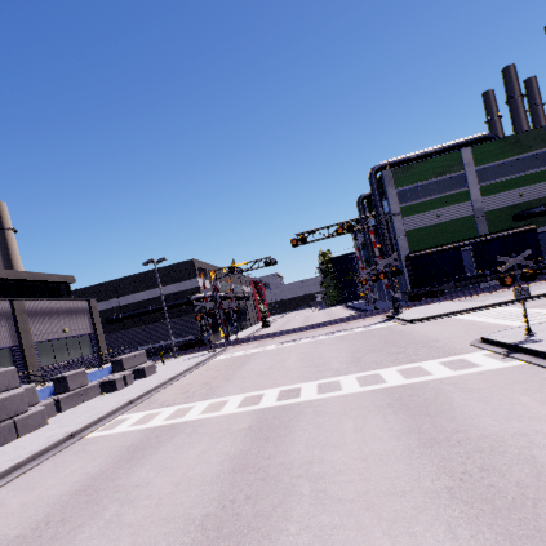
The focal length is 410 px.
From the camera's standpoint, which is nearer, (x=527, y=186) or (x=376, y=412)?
(x=376, y=412)

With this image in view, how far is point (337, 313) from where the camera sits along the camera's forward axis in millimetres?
68061

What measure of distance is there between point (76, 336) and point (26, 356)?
572cm

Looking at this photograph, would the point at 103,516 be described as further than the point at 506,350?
No

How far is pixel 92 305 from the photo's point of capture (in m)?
29.2

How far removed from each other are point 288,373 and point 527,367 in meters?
9.45

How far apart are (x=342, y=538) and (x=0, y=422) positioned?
1449cm

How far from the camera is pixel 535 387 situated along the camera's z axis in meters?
10.2

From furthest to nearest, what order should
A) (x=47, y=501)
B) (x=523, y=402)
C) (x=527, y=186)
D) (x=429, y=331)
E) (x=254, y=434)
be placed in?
(x=527, y=186) > (x=429, y=331) > (x=254, y=434) > (x=523, y=402) > (x=47, y=501)

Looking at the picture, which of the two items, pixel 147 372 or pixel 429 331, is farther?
pixel 147 372

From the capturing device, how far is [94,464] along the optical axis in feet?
33.8

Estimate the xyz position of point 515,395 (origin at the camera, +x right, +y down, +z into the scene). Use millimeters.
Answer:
(5412, 2856, 9834)

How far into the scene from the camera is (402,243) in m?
48.6

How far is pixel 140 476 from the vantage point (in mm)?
8694

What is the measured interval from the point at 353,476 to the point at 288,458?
1.73 metres

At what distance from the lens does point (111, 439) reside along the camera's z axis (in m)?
12.7

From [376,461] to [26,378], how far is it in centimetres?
2050

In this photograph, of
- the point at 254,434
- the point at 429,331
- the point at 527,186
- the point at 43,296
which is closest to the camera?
the point at 254,434

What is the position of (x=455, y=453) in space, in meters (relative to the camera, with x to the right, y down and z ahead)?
(3.10, 3.16, 7.24)

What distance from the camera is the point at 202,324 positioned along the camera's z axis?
154 feet

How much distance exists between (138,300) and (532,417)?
48.5 m

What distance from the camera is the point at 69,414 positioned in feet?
58.8

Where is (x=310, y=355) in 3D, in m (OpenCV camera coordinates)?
(2.02, 4.84, 23.59)
